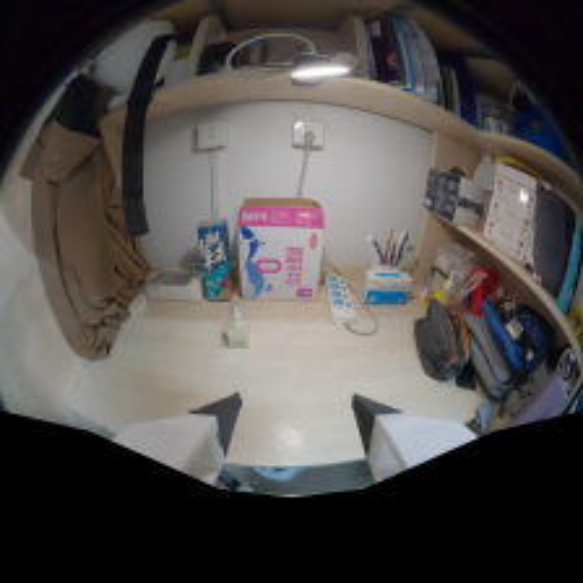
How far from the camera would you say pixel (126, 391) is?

Roughly 363 millimeters.

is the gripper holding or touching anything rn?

No, the gripper is open with nothing between its jaws.

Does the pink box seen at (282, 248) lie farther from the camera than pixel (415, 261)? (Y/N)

N.

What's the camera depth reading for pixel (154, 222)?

Roughly 680 millimeters.

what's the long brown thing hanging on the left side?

It's a brown garment that looks like a jacket or coat.

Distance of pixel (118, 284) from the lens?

Roughly 503 millimeters.

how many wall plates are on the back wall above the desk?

There are two wall plates on the back wall.

